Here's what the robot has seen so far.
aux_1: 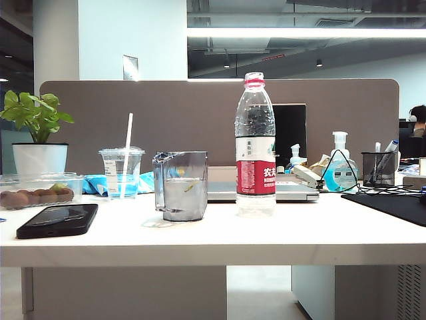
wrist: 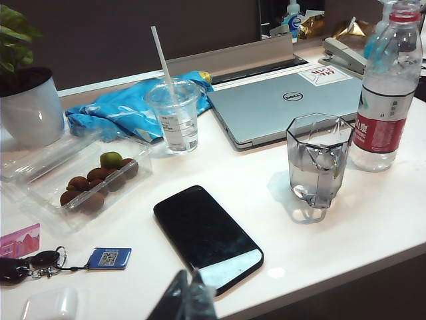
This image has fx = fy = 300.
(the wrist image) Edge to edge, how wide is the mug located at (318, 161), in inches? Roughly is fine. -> 3
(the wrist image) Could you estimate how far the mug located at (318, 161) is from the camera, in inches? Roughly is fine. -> 14
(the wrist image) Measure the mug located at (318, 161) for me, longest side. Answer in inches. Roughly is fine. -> 5
